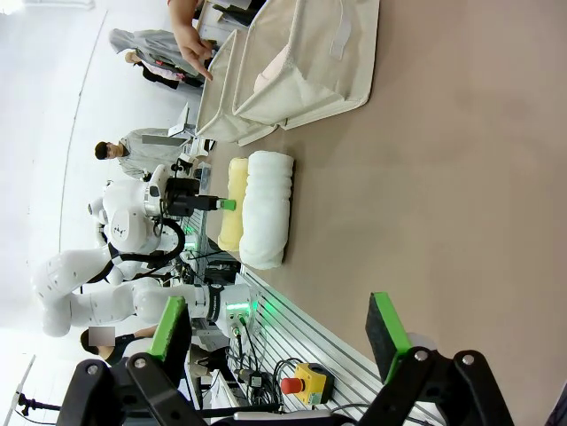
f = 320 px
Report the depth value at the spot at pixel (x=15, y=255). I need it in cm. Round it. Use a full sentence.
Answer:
The z-distance from the camera to the spot at pixel (x=15, y=255) is 374 centimetres.
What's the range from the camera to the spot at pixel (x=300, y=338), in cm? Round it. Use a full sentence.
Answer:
The range from the camera to the spot at pixel (x=300, y=338) is 78 centimetres.
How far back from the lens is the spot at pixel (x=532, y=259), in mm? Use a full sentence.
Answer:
The spot at pixel (x=532, y=259) has a depth from the camera of 204 millimetres.
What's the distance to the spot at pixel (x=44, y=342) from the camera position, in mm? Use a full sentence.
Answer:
The camera is separated from the spot at pixel (x=44, y=342) by 3398 millimetres.
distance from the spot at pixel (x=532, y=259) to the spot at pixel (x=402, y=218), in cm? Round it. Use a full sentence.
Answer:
The distance of the spot at pixel (x=532, y=259) from the spot at pixel (x=402, y=218) is about 16 centimetres.
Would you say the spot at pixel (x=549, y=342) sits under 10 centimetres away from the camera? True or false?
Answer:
False.
